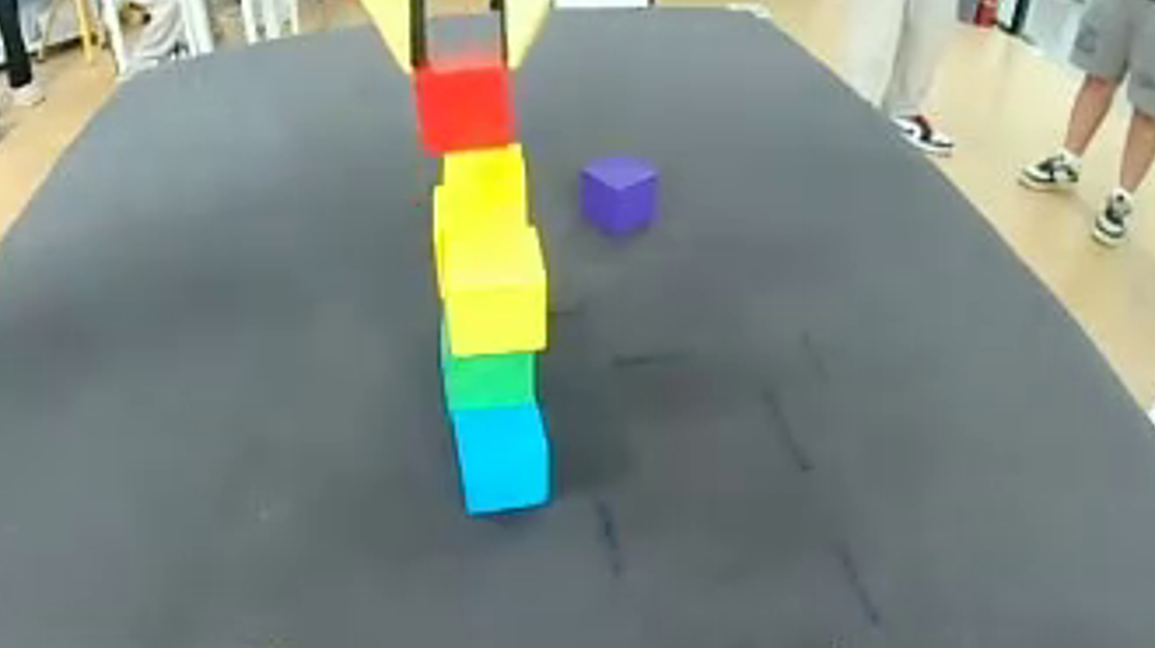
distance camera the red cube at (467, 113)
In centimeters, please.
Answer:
23.4
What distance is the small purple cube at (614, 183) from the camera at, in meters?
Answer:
0.376
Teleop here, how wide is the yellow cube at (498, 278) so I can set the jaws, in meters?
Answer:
0.029
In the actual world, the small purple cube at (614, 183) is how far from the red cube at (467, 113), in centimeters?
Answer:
15.3
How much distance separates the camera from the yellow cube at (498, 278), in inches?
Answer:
8.6
